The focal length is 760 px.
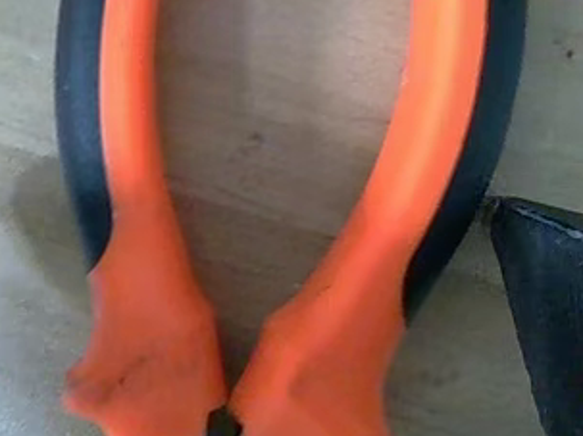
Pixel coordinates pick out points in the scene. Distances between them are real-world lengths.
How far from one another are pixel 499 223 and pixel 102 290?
5.1 cm

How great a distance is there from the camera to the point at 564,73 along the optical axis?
0.114 meters

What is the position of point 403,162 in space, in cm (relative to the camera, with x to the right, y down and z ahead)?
(1.3, -0.7, 9.7)

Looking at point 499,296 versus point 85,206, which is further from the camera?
point 499,296

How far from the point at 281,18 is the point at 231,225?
31mm

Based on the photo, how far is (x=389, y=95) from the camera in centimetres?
11.1

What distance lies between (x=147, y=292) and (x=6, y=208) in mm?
30

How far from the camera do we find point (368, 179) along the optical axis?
0.363ft

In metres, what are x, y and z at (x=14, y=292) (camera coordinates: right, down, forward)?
(-0.042, 0.011, 0.109)

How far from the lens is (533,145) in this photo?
11.4 cm

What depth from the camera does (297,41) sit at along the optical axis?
11.0 centimetres

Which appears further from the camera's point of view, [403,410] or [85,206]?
[403,410]

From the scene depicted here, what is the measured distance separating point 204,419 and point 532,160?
0.059 metres

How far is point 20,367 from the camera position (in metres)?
0.109

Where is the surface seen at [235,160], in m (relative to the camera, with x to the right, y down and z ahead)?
(-0.008, -0.008, 0.110)

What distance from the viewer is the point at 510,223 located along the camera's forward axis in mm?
99

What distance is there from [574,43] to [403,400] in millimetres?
57

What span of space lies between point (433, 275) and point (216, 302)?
0.099 feet

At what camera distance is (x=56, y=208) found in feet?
0.357

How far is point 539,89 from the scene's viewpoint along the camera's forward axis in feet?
0.374
